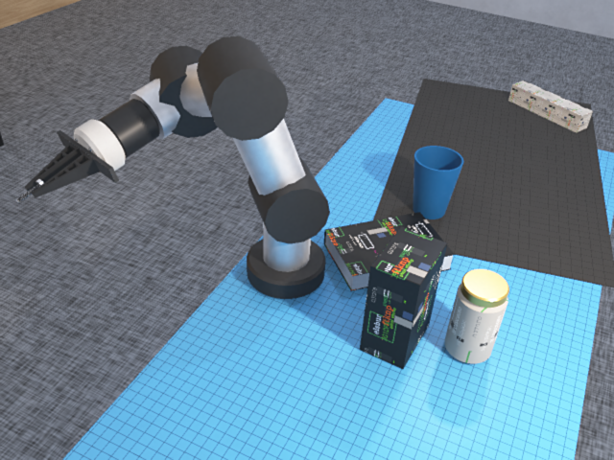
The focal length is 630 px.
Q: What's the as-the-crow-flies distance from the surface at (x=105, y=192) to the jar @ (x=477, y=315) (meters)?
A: 1.68 metres
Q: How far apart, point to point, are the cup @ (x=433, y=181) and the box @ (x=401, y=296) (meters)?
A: 0.33 metres
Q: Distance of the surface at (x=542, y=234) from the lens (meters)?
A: 1.07 metres
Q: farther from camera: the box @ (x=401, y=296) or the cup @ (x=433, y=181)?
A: the cup
